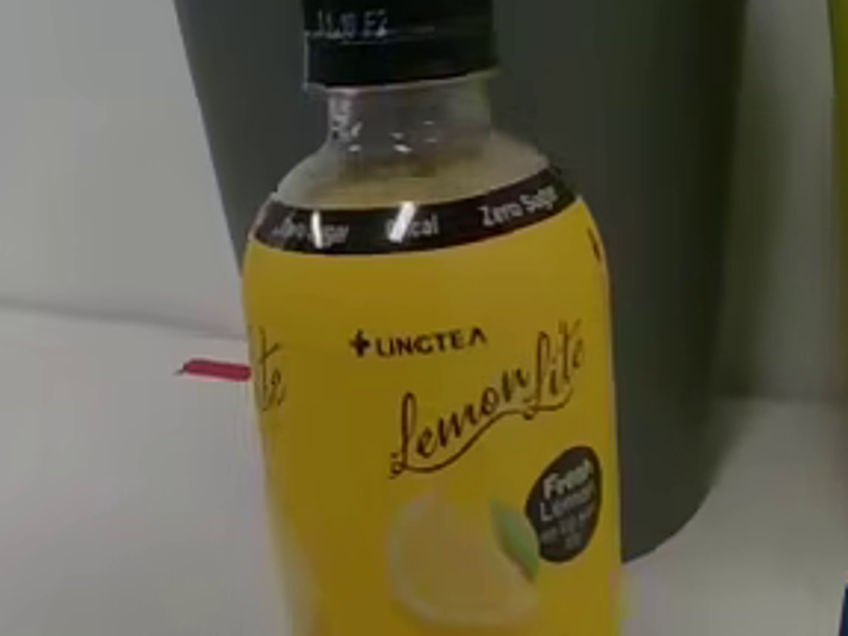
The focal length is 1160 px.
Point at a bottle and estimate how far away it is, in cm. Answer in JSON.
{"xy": [432, 356], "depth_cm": 17.2}
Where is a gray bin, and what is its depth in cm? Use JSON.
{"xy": [619, 1], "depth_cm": 31.3}
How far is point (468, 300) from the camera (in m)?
0.17
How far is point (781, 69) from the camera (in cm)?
44.9
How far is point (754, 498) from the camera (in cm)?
41.9
